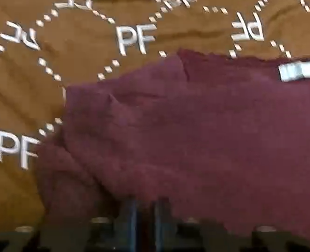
1. whats closer to the camera the point at <80, 235> or the point at <234, 42>
The point at <80, 235>.
2. Is the point at <51, 189> set back farther from the camera than the point at <145, 16>?
No.
3. What distance is there between the point at <153, 59> and the point at <80, 235>, in millimetres?
~209 millimeters.
4. What is the depth value of the point at <153, 59>, in millimetres?
~281 millimeters.
